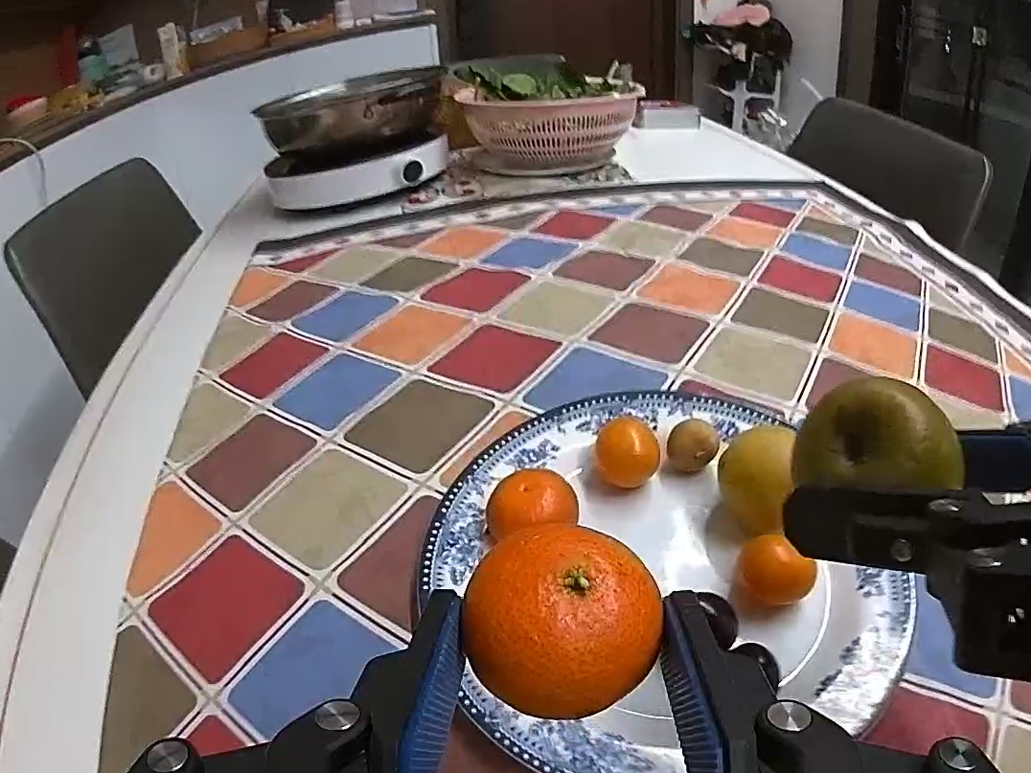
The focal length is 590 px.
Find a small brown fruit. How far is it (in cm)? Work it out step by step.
Location: (691, 445)
Endpoints: (671, 466), (711, 425)
Apparent span = √((711 - 671)² + (466 - 425)²) = 57 px
Physical span ≈ 2.9 cm
Depth = focal length × physical span / apparent span = 590 × 2.9 / 57 = 30.0 cm
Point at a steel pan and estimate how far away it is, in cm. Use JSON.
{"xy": [354, 136], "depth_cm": 58.7}
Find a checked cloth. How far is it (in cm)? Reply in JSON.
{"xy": [646, 323], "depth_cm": 40.6}
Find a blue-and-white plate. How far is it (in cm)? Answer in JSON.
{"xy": [881, 653], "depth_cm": 20.2}
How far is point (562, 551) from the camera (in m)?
0.108
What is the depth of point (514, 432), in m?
0.305
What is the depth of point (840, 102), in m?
0.729
